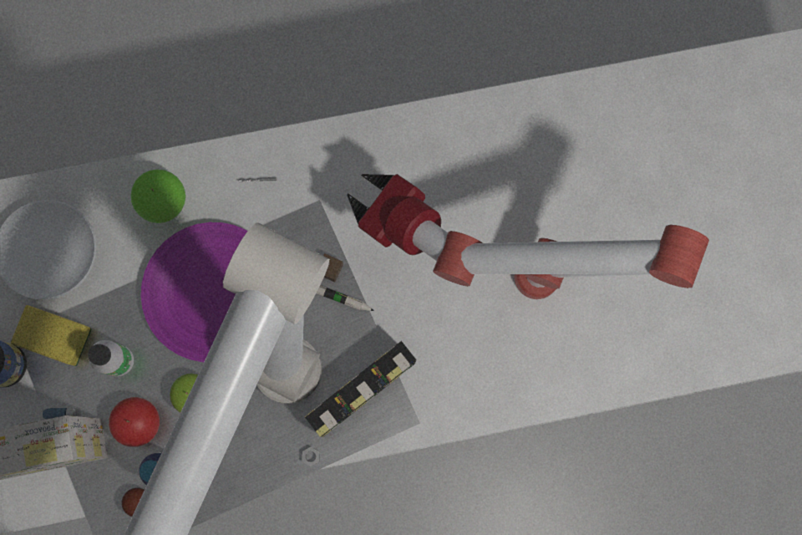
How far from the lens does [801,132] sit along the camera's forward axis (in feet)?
5.752

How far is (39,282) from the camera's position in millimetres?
1689

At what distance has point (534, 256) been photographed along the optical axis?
1.361m

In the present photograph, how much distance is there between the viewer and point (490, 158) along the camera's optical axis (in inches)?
68.45

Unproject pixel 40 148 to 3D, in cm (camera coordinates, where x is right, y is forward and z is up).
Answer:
(-81.8, 248.7, 27.0)

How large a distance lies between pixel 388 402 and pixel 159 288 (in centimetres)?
39.2

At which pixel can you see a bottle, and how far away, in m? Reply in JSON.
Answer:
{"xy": [110, 358], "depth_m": 1.573}

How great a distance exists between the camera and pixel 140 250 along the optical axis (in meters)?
1.706

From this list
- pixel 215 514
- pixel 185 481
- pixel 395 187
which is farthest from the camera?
pixel 215 514

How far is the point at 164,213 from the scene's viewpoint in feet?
5.432

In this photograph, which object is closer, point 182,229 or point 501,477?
point 182,229

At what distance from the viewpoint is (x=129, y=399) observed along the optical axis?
1.619m

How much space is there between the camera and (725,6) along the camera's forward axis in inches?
101.07

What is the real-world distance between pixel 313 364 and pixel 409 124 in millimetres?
436

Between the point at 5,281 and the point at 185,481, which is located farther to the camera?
the point at 5,281

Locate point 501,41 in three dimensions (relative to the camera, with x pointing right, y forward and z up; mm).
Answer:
(234, 2545, 525)

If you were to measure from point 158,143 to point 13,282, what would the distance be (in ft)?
2.875

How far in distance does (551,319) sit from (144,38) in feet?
4.339

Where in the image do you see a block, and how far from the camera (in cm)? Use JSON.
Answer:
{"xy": [332, 268], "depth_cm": 167.3}
